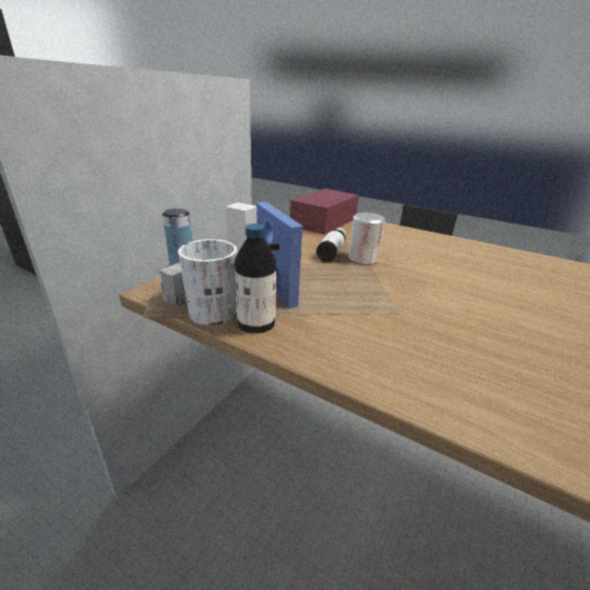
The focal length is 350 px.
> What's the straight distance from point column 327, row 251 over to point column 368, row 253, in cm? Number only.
9.7
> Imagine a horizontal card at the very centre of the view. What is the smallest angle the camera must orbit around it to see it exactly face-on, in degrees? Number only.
61
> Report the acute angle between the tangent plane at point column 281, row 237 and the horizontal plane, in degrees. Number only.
89
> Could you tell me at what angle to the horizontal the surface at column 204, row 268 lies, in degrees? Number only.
88
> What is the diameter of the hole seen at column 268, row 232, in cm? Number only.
4.1
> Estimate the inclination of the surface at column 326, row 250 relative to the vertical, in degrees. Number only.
1
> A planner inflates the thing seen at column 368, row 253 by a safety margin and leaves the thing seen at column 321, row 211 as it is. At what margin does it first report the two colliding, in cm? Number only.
15.2
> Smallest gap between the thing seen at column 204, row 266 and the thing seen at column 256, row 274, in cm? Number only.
0.6
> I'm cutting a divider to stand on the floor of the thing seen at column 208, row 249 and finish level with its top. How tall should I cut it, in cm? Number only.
11.8
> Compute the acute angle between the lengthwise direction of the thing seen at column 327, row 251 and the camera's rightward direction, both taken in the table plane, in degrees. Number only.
70
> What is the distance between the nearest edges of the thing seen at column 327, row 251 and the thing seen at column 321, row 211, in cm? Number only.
5.2
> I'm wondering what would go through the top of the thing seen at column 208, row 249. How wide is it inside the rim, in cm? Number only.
8.6
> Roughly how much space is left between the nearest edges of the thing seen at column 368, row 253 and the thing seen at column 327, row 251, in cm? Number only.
2.1
